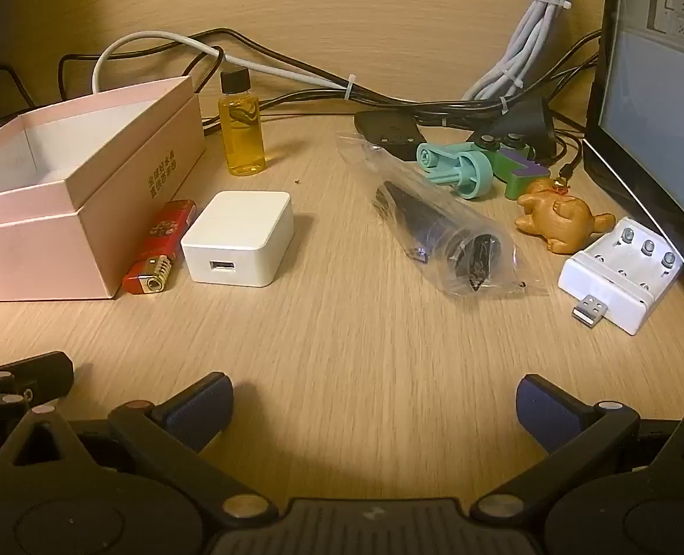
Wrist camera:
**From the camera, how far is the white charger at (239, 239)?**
about 0.198 metres

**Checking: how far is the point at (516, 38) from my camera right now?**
about 0.317 metres

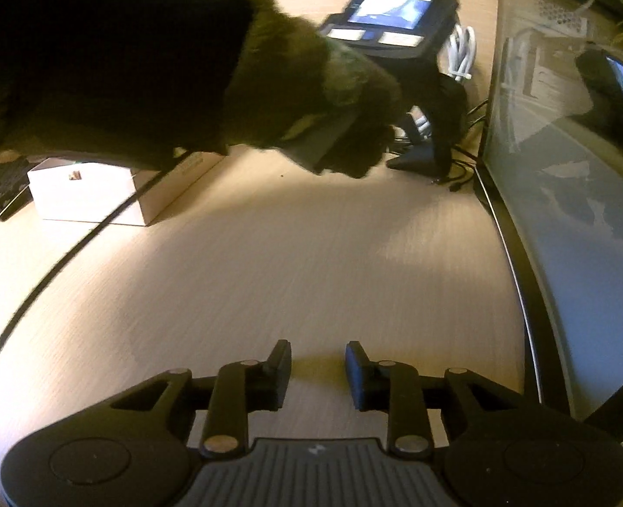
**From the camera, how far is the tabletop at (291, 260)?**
about 0.241 metres

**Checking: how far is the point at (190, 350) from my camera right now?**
about 0.173 metres

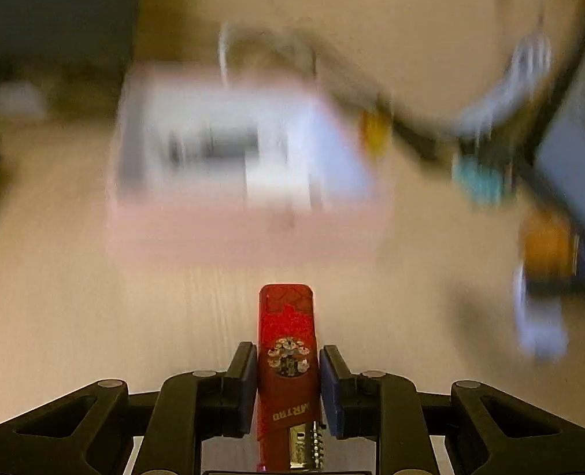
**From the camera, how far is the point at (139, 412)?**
about 0.086 metres

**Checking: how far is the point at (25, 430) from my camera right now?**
about 0.068 metres

